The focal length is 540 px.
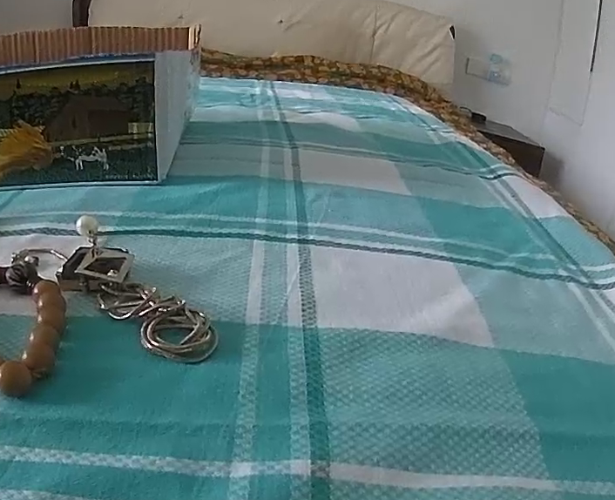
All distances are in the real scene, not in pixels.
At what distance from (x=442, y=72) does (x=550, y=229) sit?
2.336 metres

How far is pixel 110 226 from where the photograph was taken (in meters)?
0.269

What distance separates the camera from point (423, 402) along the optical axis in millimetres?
172

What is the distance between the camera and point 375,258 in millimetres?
267

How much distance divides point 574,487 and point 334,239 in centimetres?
17.0

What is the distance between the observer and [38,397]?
14.7 cm

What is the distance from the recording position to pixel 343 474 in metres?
0.138

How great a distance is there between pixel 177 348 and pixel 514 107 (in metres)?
2.963

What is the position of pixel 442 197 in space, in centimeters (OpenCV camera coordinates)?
(9.7, -4.1, 37.5)

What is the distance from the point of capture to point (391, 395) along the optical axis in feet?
0.567

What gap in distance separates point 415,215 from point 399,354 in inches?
6.00

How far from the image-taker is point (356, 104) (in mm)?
679

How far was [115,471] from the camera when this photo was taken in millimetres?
126

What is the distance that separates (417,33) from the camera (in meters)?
2.391

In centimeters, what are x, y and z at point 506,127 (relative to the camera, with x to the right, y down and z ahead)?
(107.3, -70.4, 270.5)

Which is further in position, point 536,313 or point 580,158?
point 580,158

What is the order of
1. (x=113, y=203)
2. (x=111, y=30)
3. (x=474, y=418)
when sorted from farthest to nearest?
(x=111, y=30)
(x=113, y=203)
(x=474, y=418)

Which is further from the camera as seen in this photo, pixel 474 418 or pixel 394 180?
pixel 394 180

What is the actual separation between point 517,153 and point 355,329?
8.467ft

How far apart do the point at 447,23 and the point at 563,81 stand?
707 mm

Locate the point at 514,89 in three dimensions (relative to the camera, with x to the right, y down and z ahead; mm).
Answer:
(1141, -929, 2698)

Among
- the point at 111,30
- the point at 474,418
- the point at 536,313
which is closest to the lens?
the point at 474,418

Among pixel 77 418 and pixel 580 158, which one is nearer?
pixel 77 418
